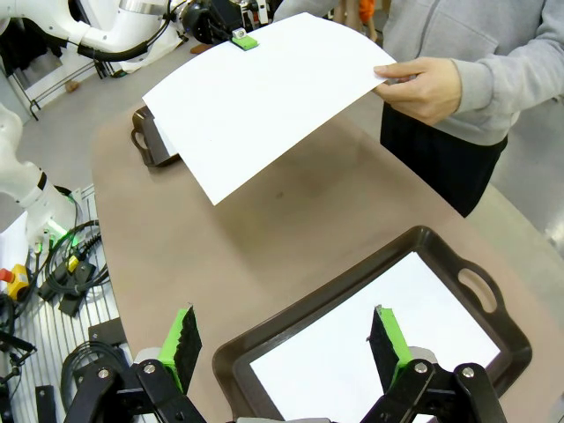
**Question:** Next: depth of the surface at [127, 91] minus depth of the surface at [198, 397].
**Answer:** 242.5 centimetres

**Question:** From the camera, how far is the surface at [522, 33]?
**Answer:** 34.2 centimetres

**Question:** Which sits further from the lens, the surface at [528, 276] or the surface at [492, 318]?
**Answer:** The surface at [528, 276]

